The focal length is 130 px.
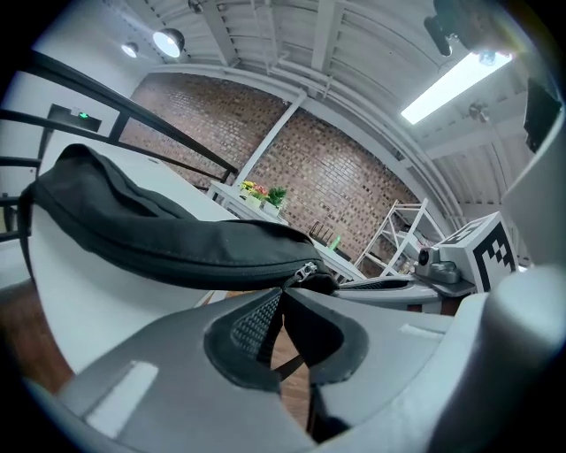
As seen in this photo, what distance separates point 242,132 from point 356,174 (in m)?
1.843

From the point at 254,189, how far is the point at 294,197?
0.898m

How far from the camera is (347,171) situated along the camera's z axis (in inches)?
69.69

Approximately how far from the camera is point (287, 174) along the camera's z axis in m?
1.834

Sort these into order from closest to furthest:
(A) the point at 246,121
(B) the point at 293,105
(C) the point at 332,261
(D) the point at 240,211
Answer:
(D) the point at 240,211, (C) the point at 332,261, (B) the point at 293,105, (A) the point at 246,121

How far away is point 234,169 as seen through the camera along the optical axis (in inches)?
69.34

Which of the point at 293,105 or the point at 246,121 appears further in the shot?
the point at 246,121

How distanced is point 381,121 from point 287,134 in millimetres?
1345

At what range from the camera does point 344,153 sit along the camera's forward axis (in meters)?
1.742

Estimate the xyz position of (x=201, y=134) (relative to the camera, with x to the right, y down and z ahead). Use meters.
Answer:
(-1.378, -1.496, 1.820)

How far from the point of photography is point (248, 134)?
1788mm

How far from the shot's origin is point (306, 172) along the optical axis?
1.813 m

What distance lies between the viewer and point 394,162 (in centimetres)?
168.3

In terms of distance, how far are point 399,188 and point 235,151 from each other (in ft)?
8.730

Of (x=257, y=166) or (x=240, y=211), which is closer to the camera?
(x=240, y=211)

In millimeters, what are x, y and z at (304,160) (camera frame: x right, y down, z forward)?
(317, -893, 1796)

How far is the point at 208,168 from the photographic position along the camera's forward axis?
187.9 centimetres

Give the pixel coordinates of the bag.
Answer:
(159, 238)
